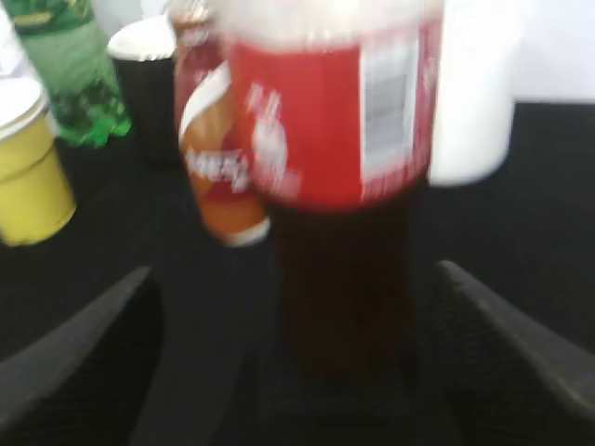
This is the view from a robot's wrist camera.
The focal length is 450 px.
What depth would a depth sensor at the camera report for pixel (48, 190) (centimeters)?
28.7
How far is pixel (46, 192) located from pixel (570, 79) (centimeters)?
39.8
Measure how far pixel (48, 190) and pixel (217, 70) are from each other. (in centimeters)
15.0
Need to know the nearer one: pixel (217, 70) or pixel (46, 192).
pixel (217, 70)
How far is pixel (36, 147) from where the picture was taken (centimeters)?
27.3
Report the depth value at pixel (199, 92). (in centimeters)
21.8
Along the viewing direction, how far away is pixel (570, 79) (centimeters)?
37.3
